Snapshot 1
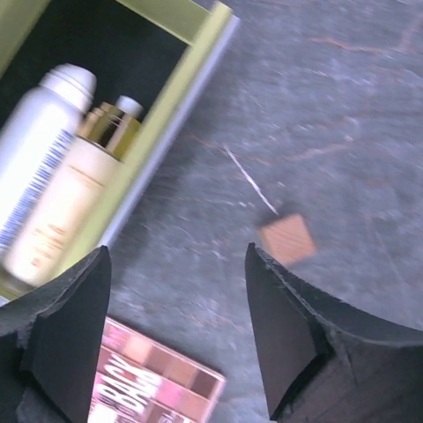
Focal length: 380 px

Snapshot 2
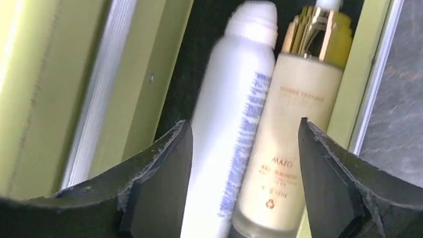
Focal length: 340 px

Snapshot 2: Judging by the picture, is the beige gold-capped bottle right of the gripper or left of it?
Right
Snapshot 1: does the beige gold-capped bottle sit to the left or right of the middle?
Left
